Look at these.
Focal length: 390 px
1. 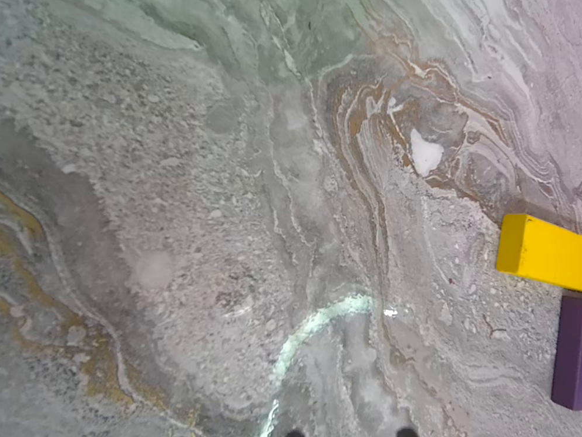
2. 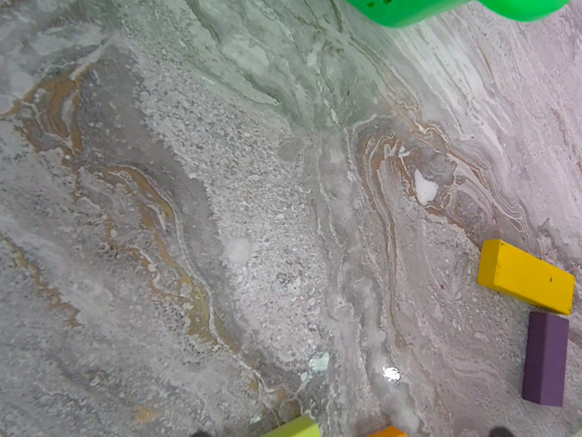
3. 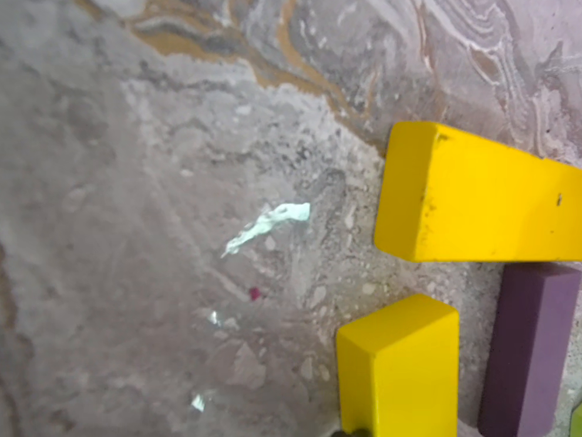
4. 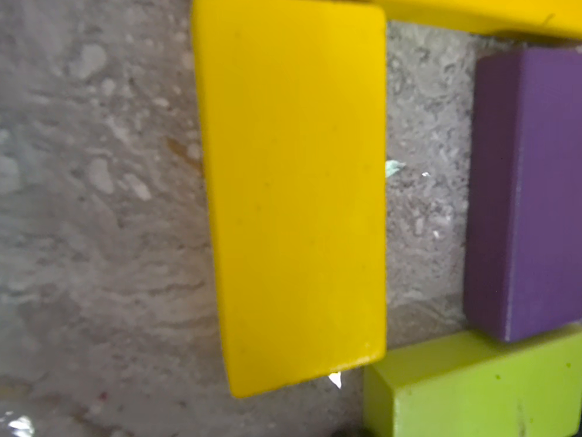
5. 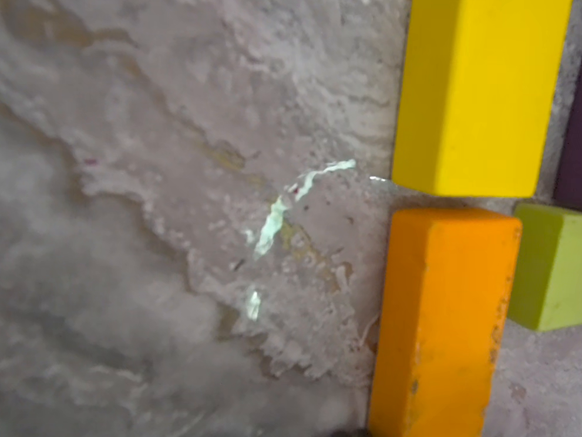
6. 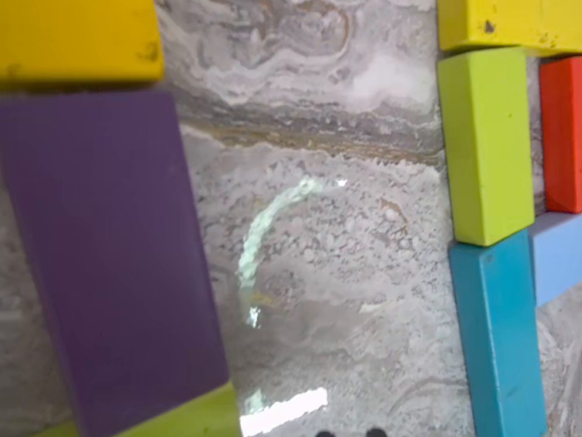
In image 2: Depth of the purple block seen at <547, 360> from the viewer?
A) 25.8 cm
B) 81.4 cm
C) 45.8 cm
A)
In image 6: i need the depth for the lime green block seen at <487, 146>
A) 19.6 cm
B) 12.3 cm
B)
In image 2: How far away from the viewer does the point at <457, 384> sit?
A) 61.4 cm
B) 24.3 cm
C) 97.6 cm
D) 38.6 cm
B)
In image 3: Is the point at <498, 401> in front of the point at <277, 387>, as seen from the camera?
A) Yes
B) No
B)
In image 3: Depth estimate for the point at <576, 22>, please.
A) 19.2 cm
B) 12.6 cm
B)
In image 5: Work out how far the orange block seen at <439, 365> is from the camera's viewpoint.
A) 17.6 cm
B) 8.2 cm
B)
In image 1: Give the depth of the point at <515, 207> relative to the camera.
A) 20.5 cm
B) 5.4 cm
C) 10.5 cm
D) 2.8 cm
A)
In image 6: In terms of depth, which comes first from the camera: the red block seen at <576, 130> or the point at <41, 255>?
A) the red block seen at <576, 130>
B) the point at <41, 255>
B)
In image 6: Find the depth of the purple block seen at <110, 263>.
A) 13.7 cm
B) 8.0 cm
B)
